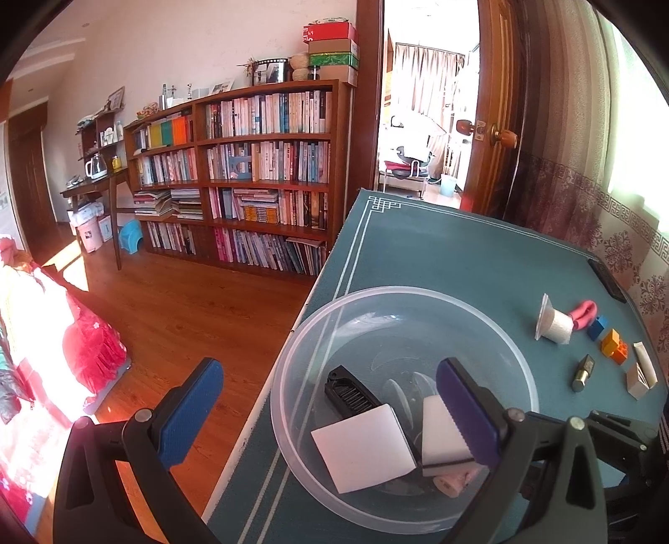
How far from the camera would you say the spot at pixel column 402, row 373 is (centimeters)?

It's 21.8 cm away.

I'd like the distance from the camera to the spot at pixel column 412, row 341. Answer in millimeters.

About 247 mm from the camera.

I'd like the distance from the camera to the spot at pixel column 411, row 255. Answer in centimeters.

37.8 cm or so.

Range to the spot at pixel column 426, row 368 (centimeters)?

I'd say 22.2 cm.

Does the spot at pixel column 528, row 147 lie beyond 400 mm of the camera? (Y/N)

Y.

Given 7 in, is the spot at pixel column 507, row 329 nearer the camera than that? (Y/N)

N.

